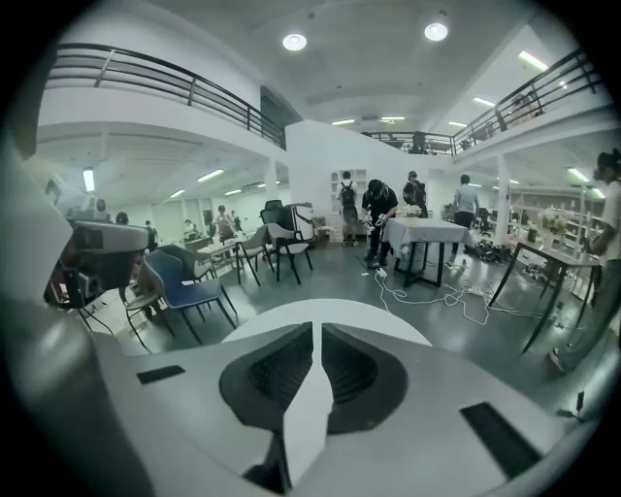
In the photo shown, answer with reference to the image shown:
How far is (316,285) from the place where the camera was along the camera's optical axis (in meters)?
1.906

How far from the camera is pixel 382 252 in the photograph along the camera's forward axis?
2.251 m

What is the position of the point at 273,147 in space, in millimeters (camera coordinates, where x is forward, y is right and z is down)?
(3479, -1099, -2841)

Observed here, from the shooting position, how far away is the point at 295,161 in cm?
416.8

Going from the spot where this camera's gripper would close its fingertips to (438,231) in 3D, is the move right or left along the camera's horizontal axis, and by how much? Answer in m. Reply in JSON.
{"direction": "right", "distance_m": 1.240}

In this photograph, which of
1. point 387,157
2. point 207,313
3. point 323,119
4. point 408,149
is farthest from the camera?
point 323,119

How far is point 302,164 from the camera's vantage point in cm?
411.7

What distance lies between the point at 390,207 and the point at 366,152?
2.601 metres

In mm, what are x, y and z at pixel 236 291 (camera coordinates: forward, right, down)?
(1850, -1057, 567)

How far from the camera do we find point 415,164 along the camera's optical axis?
3342mm

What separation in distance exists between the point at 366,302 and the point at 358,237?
120.08 inches

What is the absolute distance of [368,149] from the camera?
347.9 centimetres

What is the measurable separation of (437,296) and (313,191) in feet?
12.834

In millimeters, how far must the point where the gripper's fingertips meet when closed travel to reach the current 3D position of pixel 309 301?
396

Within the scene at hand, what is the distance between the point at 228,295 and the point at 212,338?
0.754 metres

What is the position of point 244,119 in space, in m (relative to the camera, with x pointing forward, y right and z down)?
(2.642, -1.658, -3.134)

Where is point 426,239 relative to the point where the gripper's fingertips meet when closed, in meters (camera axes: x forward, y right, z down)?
(1.130, 1.120, -0.163)

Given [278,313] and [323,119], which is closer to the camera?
[278,313]

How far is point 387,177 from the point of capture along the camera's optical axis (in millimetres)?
3555

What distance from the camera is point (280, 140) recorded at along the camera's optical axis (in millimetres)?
4155

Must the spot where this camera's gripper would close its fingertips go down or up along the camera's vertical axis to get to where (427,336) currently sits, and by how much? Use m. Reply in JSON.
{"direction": "down", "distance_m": 0.658}

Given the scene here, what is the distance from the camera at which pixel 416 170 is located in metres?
3.367

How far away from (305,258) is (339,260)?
0.676 m

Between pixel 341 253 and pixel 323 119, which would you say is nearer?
pixel 341 253

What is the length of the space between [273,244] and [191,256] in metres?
0.985

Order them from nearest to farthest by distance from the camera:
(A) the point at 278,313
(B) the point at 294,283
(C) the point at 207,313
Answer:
(A) the point at 278,313 < (C) the point at 207,313 < (B) the point at 294,283

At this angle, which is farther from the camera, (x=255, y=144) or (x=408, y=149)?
(x=408, y=149)
